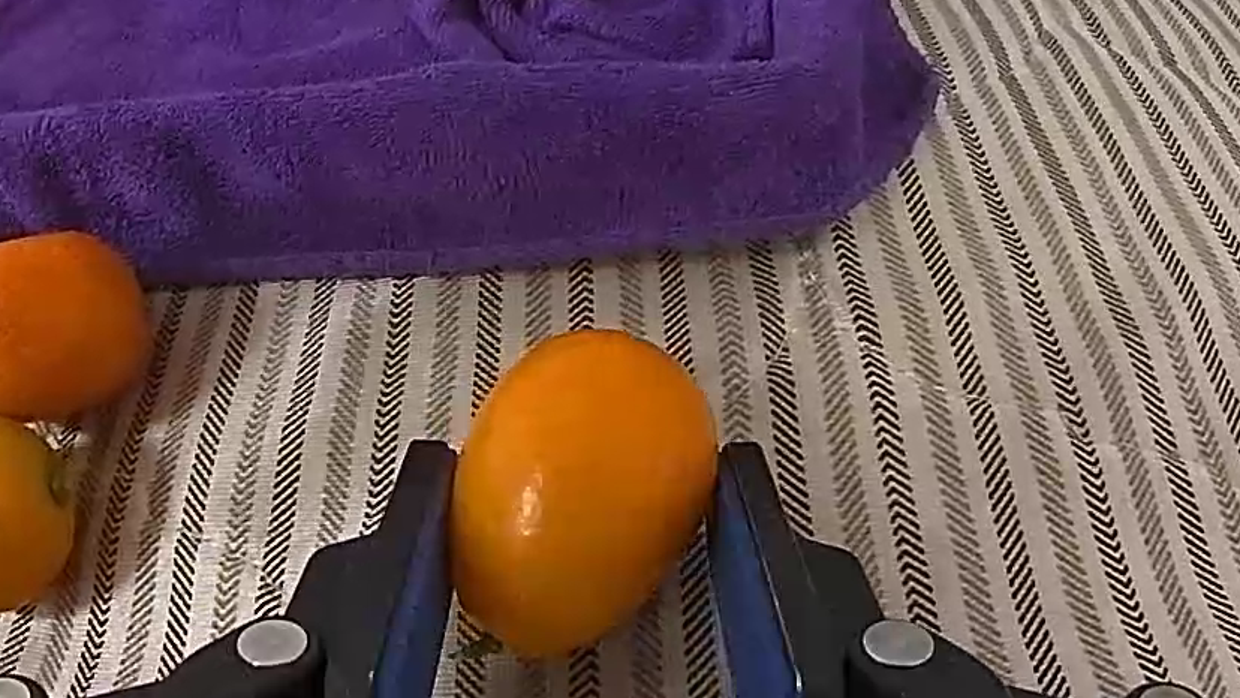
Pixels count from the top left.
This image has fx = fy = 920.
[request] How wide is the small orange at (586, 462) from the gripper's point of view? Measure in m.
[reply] 0.030
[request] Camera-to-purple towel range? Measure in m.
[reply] 0.207
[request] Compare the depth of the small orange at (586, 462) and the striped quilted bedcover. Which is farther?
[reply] striped quilted bedcover
